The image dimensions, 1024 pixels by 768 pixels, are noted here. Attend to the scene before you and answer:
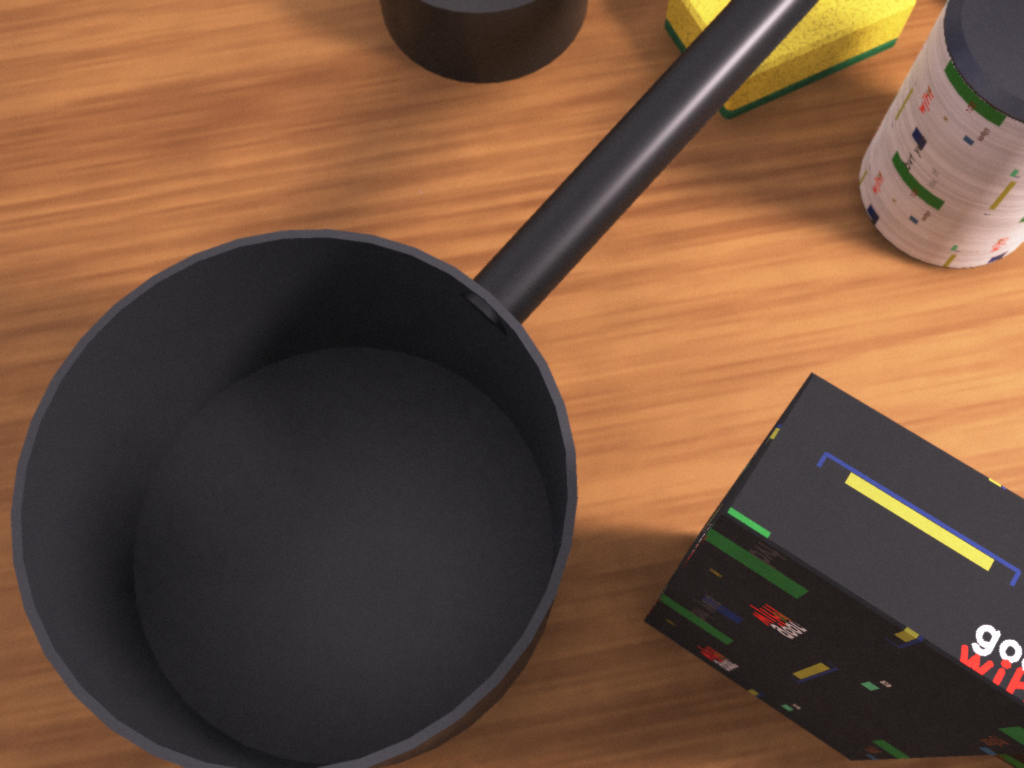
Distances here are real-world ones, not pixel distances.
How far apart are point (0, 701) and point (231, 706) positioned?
0.09 m

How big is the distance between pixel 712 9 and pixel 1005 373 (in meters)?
0.19

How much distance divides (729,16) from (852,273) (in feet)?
0.46

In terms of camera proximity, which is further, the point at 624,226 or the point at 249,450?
the point at 624,226

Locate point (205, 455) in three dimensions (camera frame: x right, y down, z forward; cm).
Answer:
(-11.9, 2.8, 42.8)

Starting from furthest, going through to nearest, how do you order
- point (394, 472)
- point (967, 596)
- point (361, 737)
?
point (394, 472) → point (361, 737) → point (967, 596)

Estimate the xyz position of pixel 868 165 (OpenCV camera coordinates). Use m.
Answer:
(0.146, -0.090, 0.450)

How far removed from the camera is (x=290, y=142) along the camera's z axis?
479 millimetres

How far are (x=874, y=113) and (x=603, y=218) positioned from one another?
7.50 inches

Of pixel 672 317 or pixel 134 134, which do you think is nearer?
pixel 672 317

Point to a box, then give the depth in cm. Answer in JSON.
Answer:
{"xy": [862, 587], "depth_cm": 23.3}

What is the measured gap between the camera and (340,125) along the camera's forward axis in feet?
1.58

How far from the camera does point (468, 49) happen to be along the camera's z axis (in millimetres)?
465

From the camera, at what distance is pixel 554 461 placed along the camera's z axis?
0.37 metres

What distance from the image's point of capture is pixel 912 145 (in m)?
0.41

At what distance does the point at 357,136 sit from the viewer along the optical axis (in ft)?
1.57

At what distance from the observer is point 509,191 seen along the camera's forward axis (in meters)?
0.47

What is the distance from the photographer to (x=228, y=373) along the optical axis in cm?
42.8
